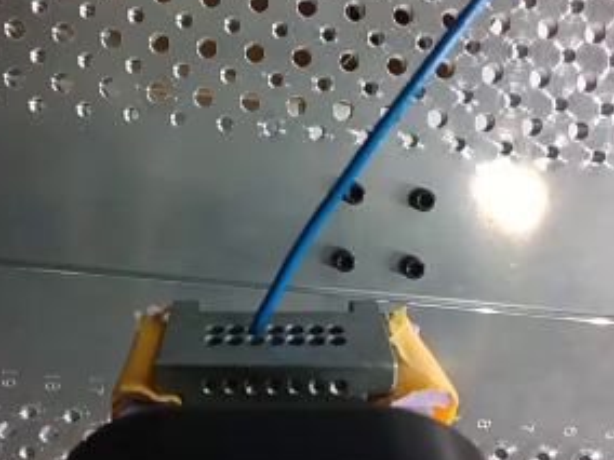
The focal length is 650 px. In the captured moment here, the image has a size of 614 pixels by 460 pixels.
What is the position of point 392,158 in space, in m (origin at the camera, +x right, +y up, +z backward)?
(0.037, 0.031, -0.284)

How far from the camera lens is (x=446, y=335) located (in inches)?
11.74

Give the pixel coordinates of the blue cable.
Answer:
[364, 152]

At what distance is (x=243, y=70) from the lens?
27.5cm

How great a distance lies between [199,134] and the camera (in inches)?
10.93

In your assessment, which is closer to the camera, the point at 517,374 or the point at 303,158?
the point at 303,158

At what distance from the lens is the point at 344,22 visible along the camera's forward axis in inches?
10.80

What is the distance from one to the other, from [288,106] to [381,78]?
41 mm

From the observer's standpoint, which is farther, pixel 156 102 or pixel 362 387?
pixel 156 102

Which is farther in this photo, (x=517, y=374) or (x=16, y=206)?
(x=517, y=374)

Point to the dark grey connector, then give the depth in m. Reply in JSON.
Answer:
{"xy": [277, 344], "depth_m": 0.111}

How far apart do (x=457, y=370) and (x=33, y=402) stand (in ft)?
0.640

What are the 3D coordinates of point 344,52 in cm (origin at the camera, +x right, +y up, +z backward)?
(1.6, 7.4, -27.7)

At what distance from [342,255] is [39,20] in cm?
16.1

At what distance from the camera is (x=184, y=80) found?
274 mm

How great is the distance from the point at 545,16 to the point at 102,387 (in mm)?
250

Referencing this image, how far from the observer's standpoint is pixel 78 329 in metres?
0.287

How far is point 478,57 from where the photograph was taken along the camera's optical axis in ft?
0.919

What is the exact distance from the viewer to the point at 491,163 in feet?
0.943
